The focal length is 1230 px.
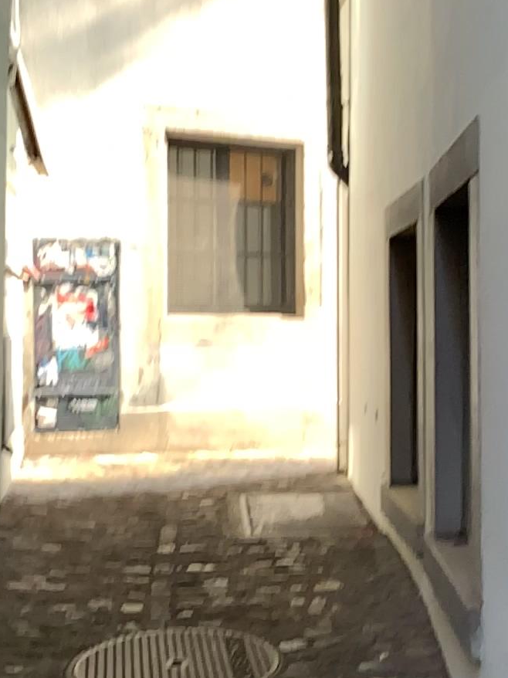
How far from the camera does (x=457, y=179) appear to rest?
386cm

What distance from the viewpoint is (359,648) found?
4154 mm

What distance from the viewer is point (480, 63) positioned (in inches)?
129

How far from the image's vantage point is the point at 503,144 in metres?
2.73

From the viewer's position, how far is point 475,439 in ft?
11.5

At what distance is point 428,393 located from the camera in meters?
4.33

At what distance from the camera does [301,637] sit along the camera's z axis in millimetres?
4329
